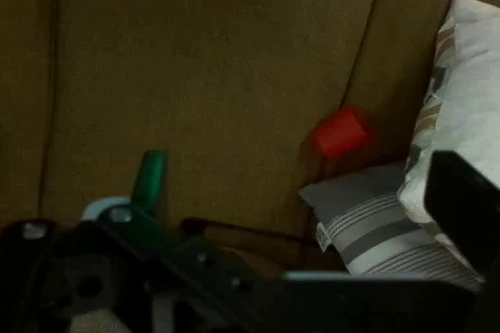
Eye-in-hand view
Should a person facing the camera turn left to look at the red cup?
yes
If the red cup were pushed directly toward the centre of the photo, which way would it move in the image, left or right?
left
